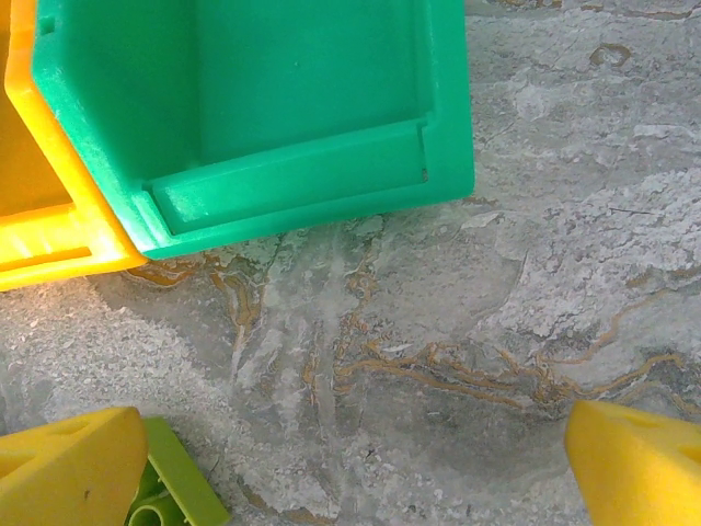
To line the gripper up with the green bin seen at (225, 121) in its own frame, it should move 6.0 centimeters left and 4.7 centimeters up.
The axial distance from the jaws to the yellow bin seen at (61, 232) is 7.4 centimeters.
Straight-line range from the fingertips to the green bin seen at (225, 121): 15.8 centimeters.
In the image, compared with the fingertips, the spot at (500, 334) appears higher.
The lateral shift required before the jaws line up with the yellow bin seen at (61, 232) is 10.6 centimeters left.
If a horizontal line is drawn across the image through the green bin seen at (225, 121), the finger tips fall below it.
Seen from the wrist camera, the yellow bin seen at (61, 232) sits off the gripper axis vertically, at 1.7 centimeters up.
